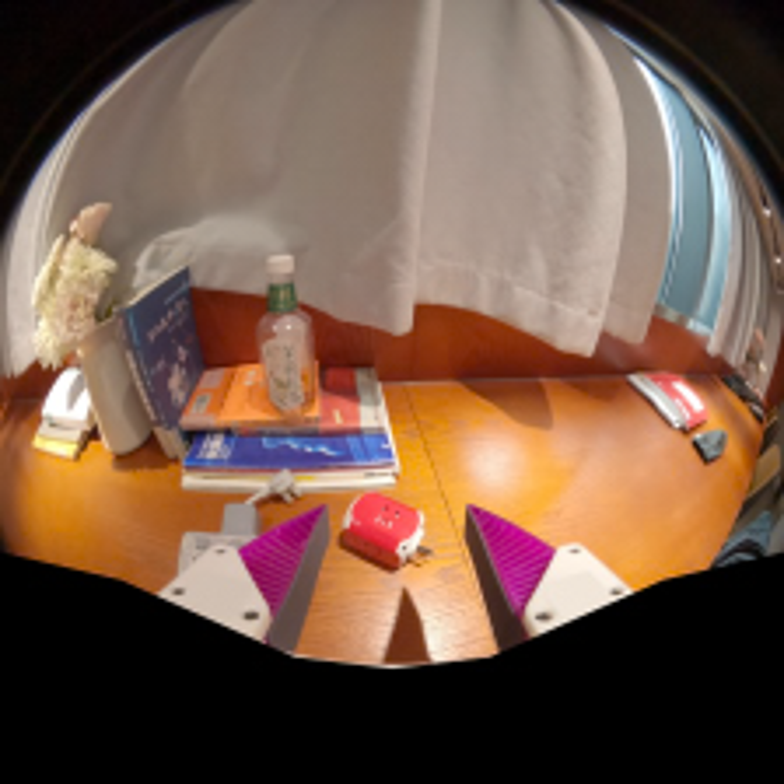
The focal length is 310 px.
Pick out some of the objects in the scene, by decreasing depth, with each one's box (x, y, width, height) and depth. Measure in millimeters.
- orange book: [231, 368, 157, 70], 449 mm
- orange book: [178, 368, 56, 62], 418 mm
- orange book: [217, 364, 101, 63], 401 mm
- blue book: [182, 430, 214, 42], 361 mm
- clear glass bottle: [256, 256, 59, 164], 325 mm
- blue book: [119, 266, 84, 192], 297 mm
- red and white box: [340, 494, 84, 76], 274 mm

